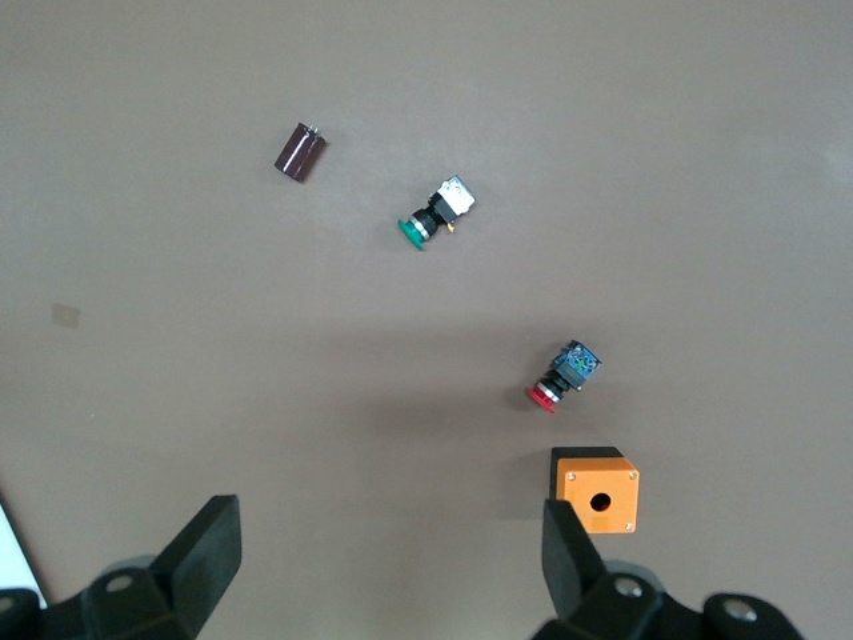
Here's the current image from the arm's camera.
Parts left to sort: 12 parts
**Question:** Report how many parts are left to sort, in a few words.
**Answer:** 12 parts

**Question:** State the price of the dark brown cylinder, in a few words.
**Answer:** Can't tell from the photo

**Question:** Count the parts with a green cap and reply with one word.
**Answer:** One

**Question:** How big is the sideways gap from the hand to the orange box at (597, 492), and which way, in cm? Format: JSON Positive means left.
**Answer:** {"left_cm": -18.9}

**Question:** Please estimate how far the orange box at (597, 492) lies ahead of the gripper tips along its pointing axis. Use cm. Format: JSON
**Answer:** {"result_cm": 35.2}

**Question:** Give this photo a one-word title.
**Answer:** Components

